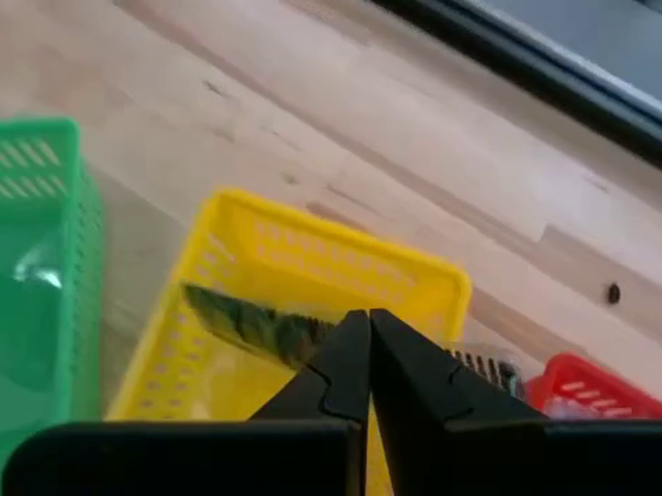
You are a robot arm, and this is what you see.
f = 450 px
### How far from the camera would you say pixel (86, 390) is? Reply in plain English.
In camera coordinates, pixel (86, 390) has a depth of 19.0 cm.

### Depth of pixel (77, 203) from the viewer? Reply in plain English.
The distance from the camera to pixel (77, 203) is 18.8 cm.

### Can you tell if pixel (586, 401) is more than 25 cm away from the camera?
no

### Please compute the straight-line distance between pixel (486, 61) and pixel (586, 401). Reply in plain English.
The direct distance between pixel (486, 61) and pixel (586, 401) works out to 19.8 cm.

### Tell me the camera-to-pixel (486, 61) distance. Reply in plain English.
Pixel (486, 61) sits 27.2 cm from the camera.

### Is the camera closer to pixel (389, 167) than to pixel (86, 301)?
no

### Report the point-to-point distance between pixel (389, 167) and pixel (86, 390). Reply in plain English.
In the real scene, pixel (389, 167) and pixel (86, 390) are separated by 18.5 cm, point to point.

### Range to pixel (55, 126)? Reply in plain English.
Pixel (55, 126) lies at roughly 18.6 cm from the camera.

